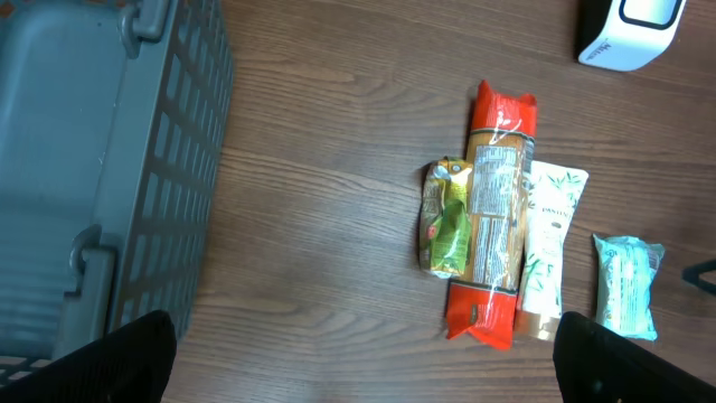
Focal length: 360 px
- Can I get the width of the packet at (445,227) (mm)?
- 54mm.
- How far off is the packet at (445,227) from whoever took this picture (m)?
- 0.391m.
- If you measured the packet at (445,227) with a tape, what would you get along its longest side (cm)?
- 12.8cm.
